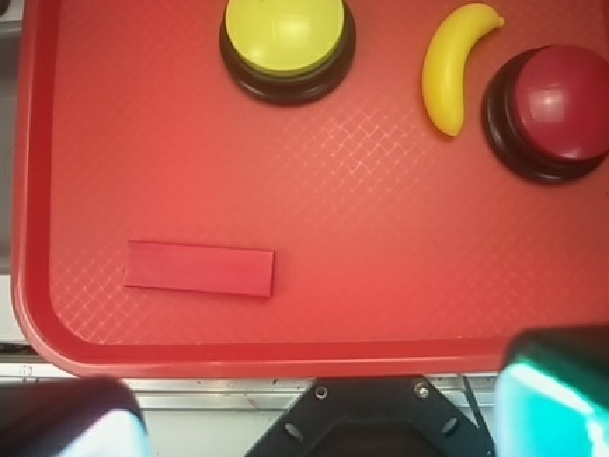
Please estimate how far the tray at (x=56, y=318) lies from the yellow button at (x=286, y=21). I'd say 23.2 centimetres.
How far is the yellow button at (x=286, y=21) from me, looking through this camera? The camera is 27.0 centimetres from the yellow button at (x=286, y=21).
Give me the depth of the tray at (x=56, y=318). The camera is 29.3 centimetres from the tray at (x=56, y=318).
How much greater is the camera distance to pixel (x=76, y=9) than to the red button at (x=560, y=107)? 5.9 centimetres farther.
